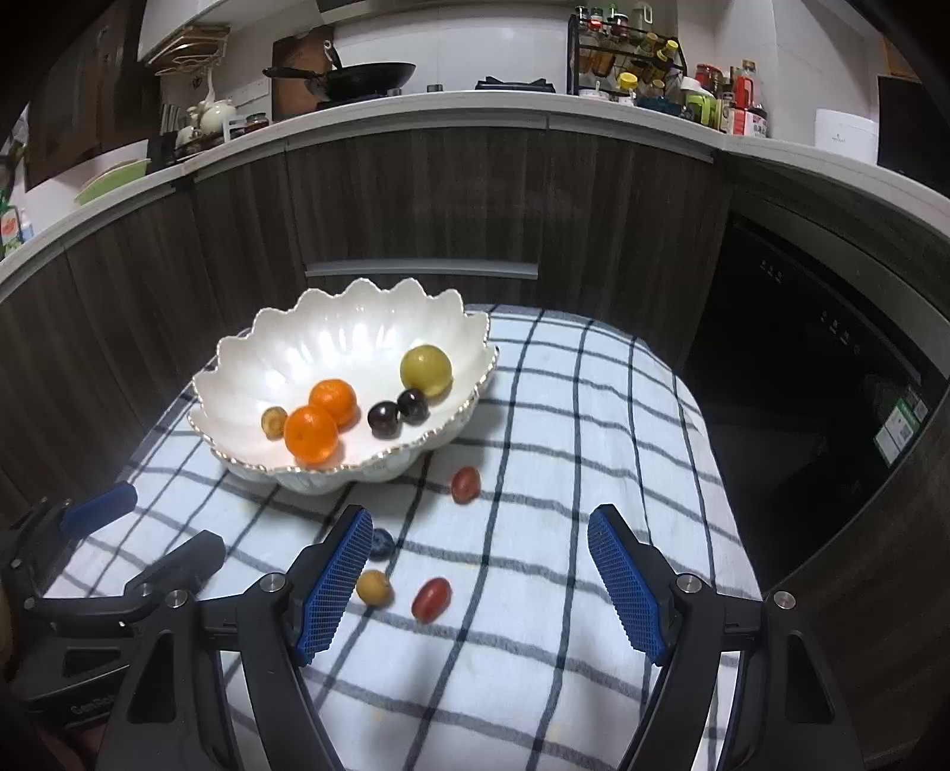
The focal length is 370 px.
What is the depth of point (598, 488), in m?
0.262
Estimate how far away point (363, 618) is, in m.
0.191
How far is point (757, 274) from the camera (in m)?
0.477
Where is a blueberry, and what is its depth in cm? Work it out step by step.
Position in the image: (414, 405)
Endpoints: (406, 389), (420, 422)
Span in the image = √((420 - 406)² + (422 - 389)²) = 36 px
Real span ≈ 3.0 cm
Depth = focal length × real span / span in the image = 370 × 3.0 / 36 = 30.8 cm
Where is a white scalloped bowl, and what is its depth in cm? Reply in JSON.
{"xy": [354, 335], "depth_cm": 39.9}
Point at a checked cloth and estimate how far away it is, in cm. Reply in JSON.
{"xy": [529, 675], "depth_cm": 16.4}
